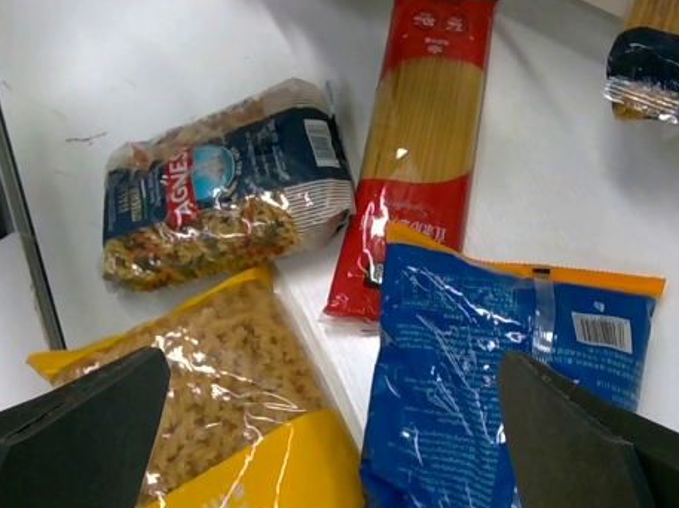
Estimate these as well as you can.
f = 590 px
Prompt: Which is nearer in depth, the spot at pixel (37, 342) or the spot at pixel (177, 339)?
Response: The spot at pixel (177, 339).

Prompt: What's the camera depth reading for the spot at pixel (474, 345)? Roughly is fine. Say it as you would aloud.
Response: Three hundred fifty-two millimetres.

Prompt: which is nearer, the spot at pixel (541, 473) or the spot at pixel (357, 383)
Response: The spot at pixel (541, 473).

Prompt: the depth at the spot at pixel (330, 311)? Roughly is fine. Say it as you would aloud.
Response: Four hundred thirteen millimetres.

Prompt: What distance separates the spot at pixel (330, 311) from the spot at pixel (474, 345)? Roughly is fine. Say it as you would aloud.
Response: One hundred nine millimetres.

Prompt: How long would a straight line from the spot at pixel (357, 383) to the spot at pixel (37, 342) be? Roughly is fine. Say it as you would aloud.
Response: Two hundred sixty-six millimetres.

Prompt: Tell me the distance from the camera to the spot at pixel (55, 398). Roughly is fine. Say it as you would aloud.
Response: One hundred five millimetres.

